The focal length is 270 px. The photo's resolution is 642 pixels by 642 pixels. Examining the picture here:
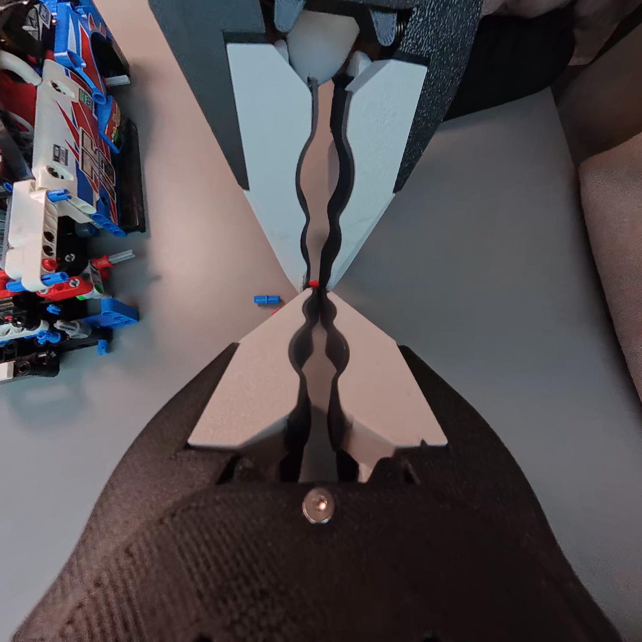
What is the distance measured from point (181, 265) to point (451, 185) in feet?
0.64

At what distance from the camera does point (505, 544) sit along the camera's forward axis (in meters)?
0.04

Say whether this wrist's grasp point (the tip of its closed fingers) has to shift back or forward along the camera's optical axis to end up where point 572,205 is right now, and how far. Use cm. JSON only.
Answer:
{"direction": "forward", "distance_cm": 3.1}

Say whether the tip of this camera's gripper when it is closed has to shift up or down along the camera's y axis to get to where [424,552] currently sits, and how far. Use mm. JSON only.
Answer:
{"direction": "down", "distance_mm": 53}

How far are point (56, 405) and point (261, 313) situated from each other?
0.13 meters

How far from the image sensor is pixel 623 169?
15.3cm

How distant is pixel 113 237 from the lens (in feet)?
0.60

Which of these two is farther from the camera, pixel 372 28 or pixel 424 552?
pixel 372 28

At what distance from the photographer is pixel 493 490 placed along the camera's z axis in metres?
0.06

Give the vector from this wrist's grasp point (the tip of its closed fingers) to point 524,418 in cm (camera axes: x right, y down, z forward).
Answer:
(11.1, 6.8, -0.5)

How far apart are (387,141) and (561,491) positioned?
0.612 ft

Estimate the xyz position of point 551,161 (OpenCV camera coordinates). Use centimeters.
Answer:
(16.6, -11.4, 19.3)

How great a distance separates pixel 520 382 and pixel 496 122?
0.19 meters

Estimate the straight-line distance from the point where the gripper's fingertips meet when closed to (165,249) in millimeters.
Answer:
113

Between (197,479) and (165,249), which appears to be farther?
(165,249)

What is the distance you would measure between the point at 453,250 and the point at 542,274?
0.06 metres

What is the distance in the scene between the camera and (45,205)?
135mm

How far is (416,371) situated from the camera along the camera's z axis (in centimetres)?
8.5

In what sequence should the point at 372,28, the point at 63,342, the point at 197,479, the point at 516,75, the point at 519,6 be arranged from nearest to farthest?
the point at 197,479 → the point at 372,28 → the point at 63,342 → the point at 519,6 → the point at 516,75

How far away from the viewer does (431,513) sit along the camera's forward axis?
0.05 metres

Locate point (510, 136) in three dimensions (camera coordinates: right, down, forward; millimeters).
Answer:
(141, -137, 201)

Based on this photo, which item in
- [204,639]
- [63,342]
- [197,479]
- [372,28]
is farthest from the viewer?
[63,342]

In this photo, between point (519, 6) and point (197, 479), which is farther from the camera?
point (519, 6)

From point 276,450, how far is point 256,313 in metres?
0.11

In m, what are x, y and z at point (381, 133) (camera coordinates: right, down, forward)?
(0.022, -0.069, 0.099)

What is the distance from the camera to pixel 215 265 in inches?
6.96

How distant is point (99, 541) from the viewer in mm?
48
